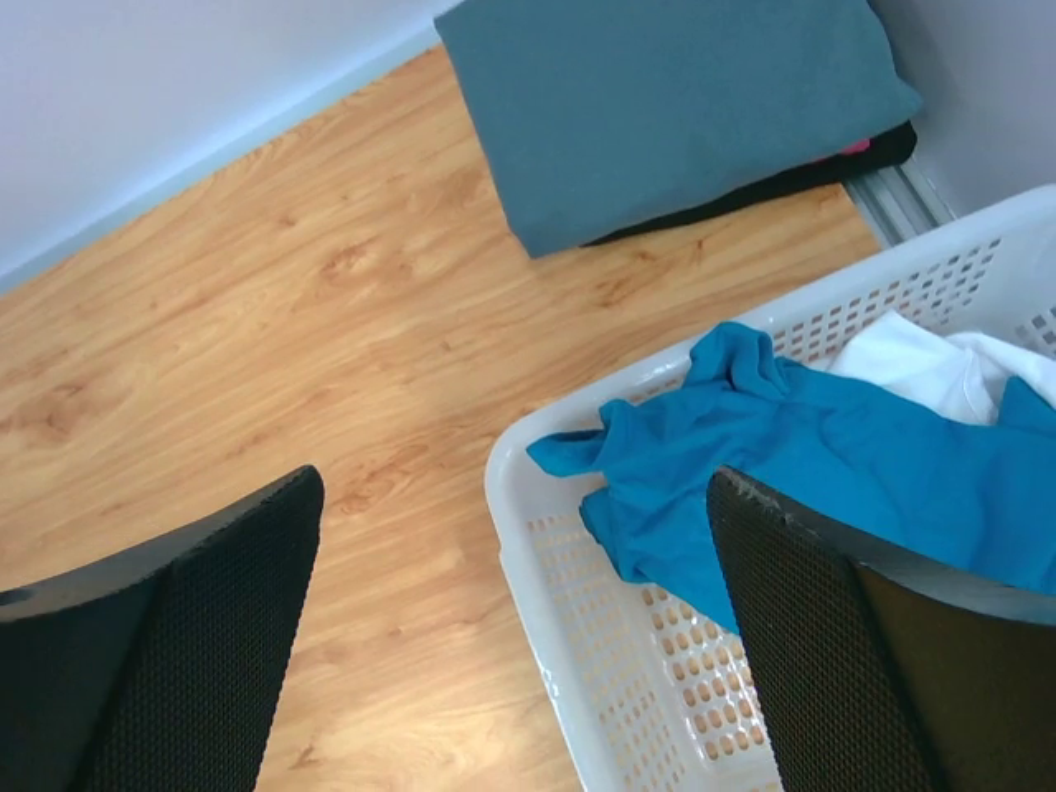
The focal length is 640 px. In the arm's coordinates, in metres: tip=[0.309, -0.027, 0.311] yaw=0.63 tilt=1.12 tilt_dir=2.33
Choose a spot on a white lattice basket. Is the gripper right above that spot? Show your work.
White lattice basket: pixel (553, 644)
Where the gripper would land: (632, 522)
Gap right in the image ~ -0.037 m
Gap up in the image ~ -0.062 m
Image right, in the arm's axes = (cos(yaw), sin(yaw)) = (cos(0.63), sin(0.63)) = (0.808, 0.589)
Image up, in the arm's axes = (-sin(yaw), cos(yaw)) = (-0.589, 0.808)
Move = gap right * image right + gap up * image up = -0.037 * (0.808, 0.589) + (-0.062) * (-0.589, 0.808) = (0.007, -0.072) m
Target = tip + move = (0.309, -0.027) + (0.007, -0.072) = (0.316, -0.099) m
Length of the move = sqrt(0.007**2 + (-0.072)**2) = 0.072 m
Lined up (within 0.02 m)? 0.072 >= 0.02, so no
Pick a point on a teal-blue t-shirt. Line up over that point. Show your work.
Teal-blue t-shirt: pixel (858, 454)
Where the gripper would land: (632, 522)
Gap right in the image ~ 0.123 m
Gap up in the image ~ 0.033 m
Image right, in the arm's axes = (cos(yaw), sin(yaw)) = (cos(0.63), sin(0.63)) = (0.808, 0.589)
Image up, in the arm's axes = (-sin(yaw), cos(yaw)) = (-0.589, 0.808)
Move = gap right * image right + gap up * image up = 0.123 * (0.808, 0.589) + 0.033 * (-0.589, 0.808) = (0.080, 0.099) m
Target = tip + move = (0.309, -0.027) + (0.080, 0.099) = (0.389, 0.072) m
Length of the move = sqrt(0.080**2 + 0.099**2) = 0.127 m
Lined up already (within 0.02 m)? 0.127 >= 0.02, so no
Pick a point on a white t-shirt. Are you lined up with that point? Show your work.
White t-shirt: pixel (924, 367)
Where the gripper would land: (632, 522)
Gap right in the image ~ 0.162 m
Gap up in the image ~ 0.080 m
Image right, in the arm's axes = (cos(yaw), sin(yaw)) = (cos(0.63), sin(0.63)) = (0.808, 0.589)
Image up, in the arm's axes = (-sin(yaw), cos(yaw)) = (-0.589, 0.808)
Move = gap right * image right + gap up * image up = 0.162 * (0.808, 0.589) + 0.080 * (-0.589, 0.808) = (0.084, 0.160) m
Target = tip + move = (0.309, -0.027) + (0.084, 0.160) = (0.393, 0.133) m
Length of the move = sqrt(0.084**2 + 0.160**2) = 0.181 m
Lined up (within 0.02 m)? 0.181 >= 0.02, so no
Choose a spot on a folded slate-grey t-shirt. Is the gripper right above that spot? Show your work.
Folded slate-grey t-shirt: pixel (660, 116)
Where the gripper would land: (632, 522)
Gap right in the image ~ 0.032 m
Gap up in the image ~ 0.236 m
Image right, in the arm's axes = (cos(yaw), sin(yaw)) = (cos(0.63), sin(0.63)) = (0.808, 0.589)
Image up, in the arm's axes = (-sin(yaw), cos(yaw)) = (-0.589, 0.808)
Move = gap right * image right + gap up * image up = 0.032 * (0.808, 0.589) + 0.236 * (-0.589, 0.808) = (-0.113, 0.210) m
Target = tip + move = (0.309, -0.027) + (-0.113, 0.210) = (0.196, 0.183) m
Length of the move = sqrt((-0.113)**2 + 0.210**2) = 0.238 m
Lined up (within 0.02 m)? 0.238 >= 0.02, so no
